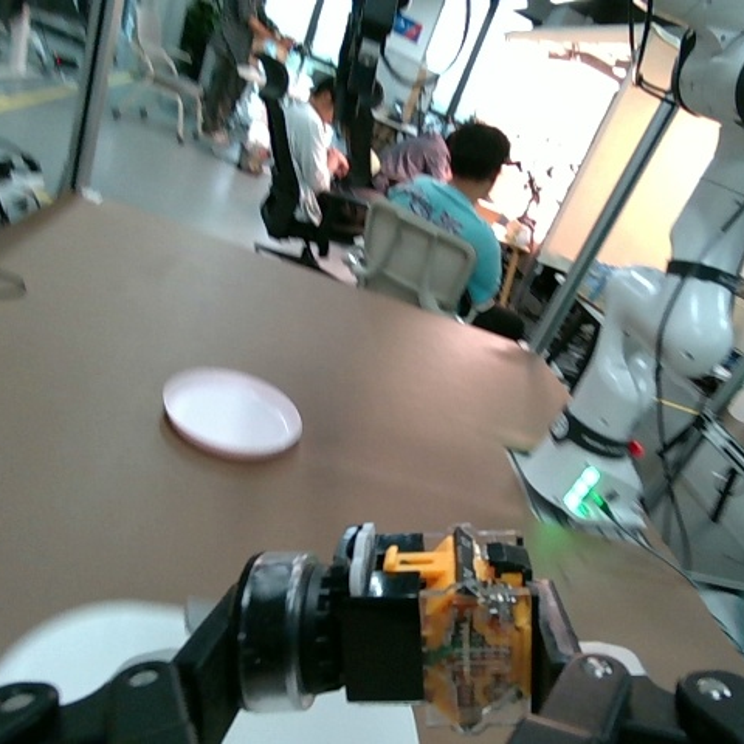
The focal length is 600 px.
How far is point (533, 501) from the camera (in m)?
0.99
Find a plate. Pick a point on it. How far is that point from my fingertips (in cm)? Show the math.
Where the fingertips would meet: at (393, 606), depth ≈ 16.4 cm
Plate: at (228, 411), depth ≈ 85.1 cm
Forward = object depth - fingertip depth = 85.1 - 16.4 = 68.7 cm
Right of the fingertips ≈ -27.7 cm
Down from the fingertips ≈ -1.6 cm
Distance = √(forward² + right² + down²) = √(68.7² + (-27.7)² + (-1.6)²) = 74.1 cm
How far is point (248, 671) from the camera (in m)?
0.13
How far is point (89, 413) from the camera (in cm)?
73.9
